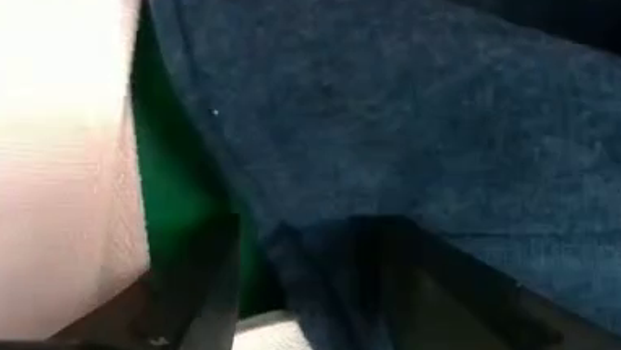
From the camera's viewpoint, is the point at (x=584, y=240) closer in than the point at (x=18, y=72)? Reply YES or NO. NO
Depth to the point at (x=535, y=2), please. about 12 centimetres
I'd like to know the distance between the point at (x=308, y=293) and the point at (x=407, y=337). about 2 centimetres
